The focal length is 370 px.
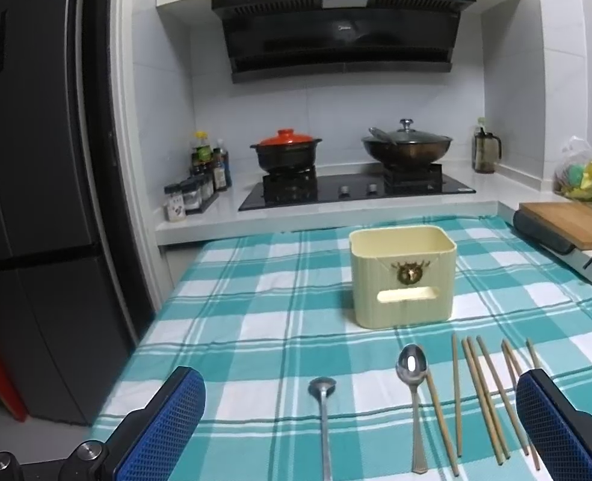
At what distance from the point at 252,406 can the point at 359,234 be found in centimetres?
34.2

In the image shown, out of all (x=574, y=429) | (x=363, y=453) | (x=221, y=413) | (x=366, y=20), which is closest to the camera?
(x=574, y=429)

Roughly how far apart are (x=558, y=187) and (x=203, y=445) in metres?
1.253

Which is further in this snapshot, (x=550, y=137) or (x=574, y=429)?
(x=550, y=137)

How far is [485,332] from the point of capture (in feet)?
1.660

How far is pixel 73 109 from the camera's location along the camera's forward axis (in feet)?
2.905

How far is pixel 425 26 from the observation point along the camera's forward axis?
117.6 centimetres

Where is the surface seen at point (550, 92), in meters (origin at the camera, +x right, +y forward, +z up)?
(0.801, 0.932, 0.509)

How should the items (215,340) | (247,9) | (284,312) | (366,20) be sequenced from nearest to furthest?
(215,340) → (284,312) → (247,9) → (366,20)

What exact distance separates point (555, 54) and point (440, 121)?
62.3 cm

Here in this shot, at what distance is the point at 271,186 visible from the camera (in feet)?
4.081

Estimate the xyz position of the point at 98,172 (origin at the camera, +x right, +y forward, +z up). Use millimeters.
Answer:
(-562, 930, 196)

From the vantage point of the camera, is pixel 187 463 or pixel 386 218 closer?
pixel 187 463

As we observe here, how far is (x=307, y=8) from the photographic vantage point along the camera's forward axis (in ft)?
3.736

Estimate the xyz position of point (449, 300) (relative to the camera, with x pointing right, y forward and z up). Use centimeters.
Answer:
(24.0, 54.4, -9.5)

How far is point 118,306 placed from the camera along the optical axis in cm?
107.8

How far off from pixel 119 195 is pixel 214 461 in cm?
80.9

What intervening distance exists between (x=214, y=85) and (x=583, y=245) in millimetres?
1438

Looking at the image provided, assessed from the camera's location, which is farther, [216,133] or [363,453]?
[216,133]

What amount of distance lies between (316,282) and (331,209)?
1.114 ft

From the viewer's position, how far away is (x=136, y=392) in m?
0.475

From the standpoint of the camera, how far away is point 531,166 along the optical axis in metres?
1.105

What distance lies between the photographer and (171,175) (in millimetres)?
1215
